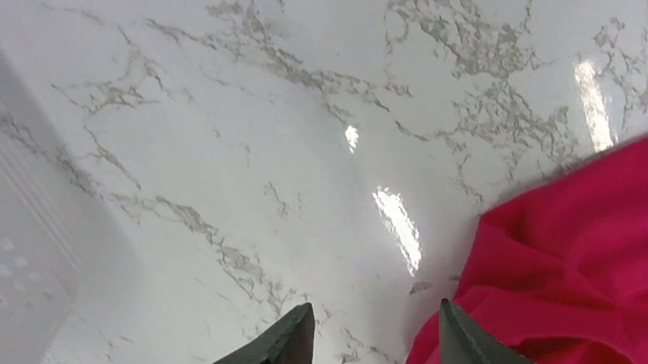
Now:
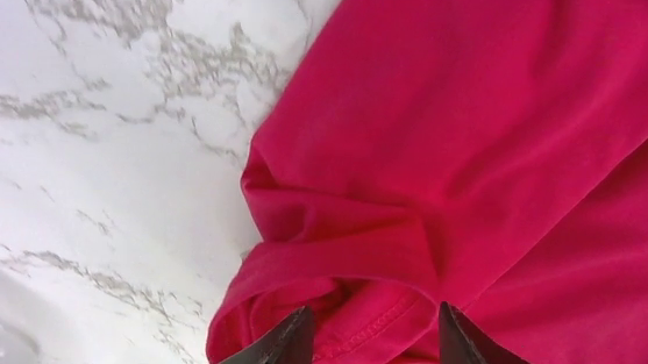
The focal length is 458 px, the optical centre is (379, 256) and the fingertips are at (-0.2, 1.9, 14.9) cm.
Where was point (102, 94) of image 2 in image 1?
[397, 98]
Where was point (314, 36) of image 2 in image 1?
[618, 144]
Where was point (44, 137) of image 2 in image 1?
[298, 104]
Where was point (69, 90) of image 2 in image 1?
[365, 80]
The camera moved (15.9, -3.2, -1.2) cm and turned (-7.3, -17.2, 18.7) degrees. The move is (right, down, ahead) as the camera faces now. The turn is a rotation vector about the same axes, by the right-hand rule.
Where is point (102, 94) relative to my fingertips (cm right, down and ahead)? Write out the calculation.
Match in image 1: (397, 98)
Lens distortion: small
Corrected for the turn = (397, 98) rotated by (7.3, 17.2, -18.7) degrees = (474, 1)
Parallax in x = 474 − 102 = 372 px
Pixels from centre = 474 − 379 = 95 px
Depth = (focal length × move right − pixels from centre × move ahead) ÷ parallax = (458 × 15.9 − 95 × (-1.2)) ÷ 372 = (7282.2 − (-114)) ÷ 372 = 7396.2 ÷ 372 = 19.9 cm
Right of the camera ≈ -12.2 cm
Down from the camera ≈ -7.1 cm
From the fingertips = (right, down, depth) − fingertips = (-12.2, -7.1, 19.9) − (-0.2, 1.9, 14.9) = (-12.0, -9.0, 5.0) cm
Between the fingers? no
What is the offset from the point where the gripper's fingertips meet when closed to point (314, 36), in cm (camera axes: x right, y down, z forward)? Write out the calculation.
Match in image 1: (618, 144)
Lens distortion: small
Corrected for the turn = (618, 144) rotated by (7.3, 17.2, -18.7) degrees = (772, -75)
Parallax in x = 772 − 314 = 458 px
Pixels from centre = 772 − 379 = 393 px
Depth = (focal length × move right − pixels from centre × move ahead) ÷ parallax = (458 × 15.9 − 393 × (-1.2)) ÷ 458 = (7282.2 − (-471.6)) ÷ 458 = 7753.8 ÷ 458 = 16.9 cm
Right of the camera = (x − centre x) × depth ÷ focal length = (314 − 379) × 16.9 ÷ 458 = -2.4 cm
Down from the camera = (y − centre y) × depth ÷ focal length = (36 − 256) × 16.9 ÷ 458 = -8.1 cm
From the fingertips = (right, down, depth) − fingertips = (-2.4, -8.1, 16.9) − (-0.2, 1.9, 14.9) = (-2.2, -10.0, 2.0) cm
Between the fingers? no
